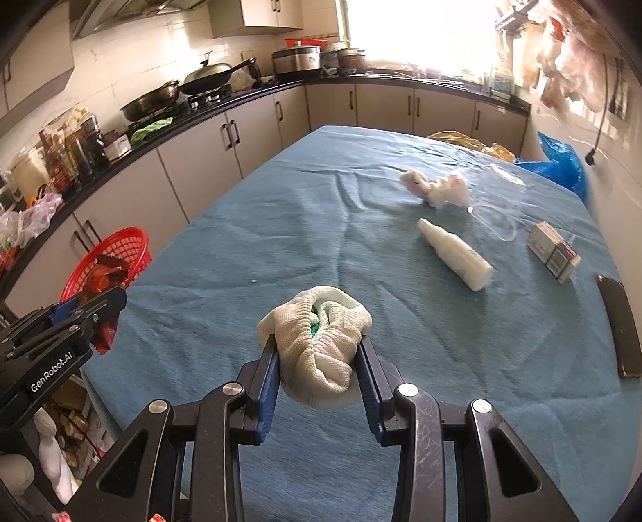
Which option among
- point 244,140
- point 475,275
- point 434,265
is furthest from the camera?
point 244,140

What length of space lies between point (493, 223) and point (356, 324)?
0.291m

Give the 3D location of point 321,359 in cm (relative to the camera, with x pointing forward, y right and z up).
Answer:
(9.4, 0.0, -3.9)

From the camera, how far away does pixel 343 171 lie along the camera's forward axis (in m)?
0.393

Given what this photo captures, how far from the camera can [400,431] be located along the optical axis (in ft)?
0.190

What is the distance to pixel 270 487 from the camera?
0.112m

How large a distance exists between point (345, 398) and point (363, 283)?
0.145 metres

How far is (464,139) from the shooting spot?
780 mm

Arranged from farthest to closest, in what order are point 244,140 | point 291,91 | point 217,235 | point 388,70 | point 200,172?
1. point 388,70
2. point 291,91
3. point 244,140
4. point 200,172
5. point 217,235

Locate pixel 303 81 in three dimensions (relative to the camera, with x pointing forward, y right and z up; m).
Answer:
(1.375, -0.110, 1.214)

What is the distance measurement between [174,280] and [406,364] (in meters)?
0.250

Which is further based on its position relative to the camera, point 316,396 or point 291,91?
point 291,91

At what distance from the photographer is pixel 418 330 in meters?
0.191

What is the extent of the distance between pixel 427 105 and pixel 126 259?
158.0 cm

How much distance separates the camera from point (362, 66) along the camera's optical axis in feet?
4.704

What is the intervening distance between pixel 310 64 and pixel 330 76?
161mm

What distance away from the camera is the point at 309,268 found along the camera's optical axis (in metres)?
0.247

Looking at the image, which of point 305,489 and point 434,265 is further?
point 434,265

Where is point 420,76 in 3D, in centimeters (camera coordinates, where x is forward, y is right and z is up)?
(134.3, 71.3, 133.9)

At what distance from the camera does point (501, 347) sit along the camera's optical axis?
6.59 inches

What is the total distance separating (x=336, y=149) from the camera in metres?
0.464

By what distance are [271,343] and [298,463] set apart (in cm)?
10.0

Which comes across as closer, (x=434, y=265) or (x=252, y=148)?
(x=434, y=265)
